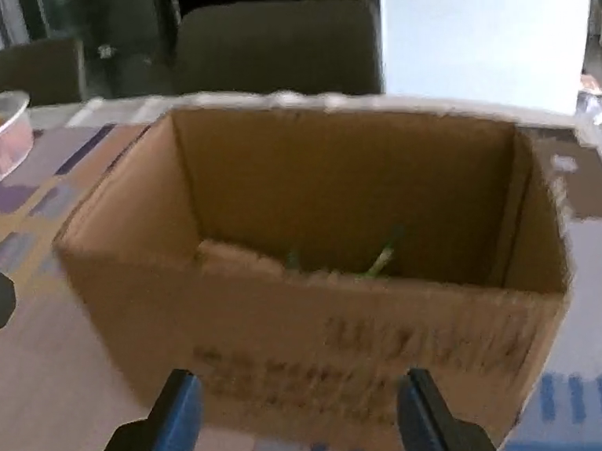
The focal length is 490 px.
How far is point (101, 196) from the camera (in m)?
0.244
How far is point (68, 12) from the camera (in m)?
1.627
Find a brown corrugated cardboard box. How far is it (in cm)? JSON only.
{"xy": [307, 352], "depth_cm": 20.7}
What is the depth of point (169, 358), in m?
0.243
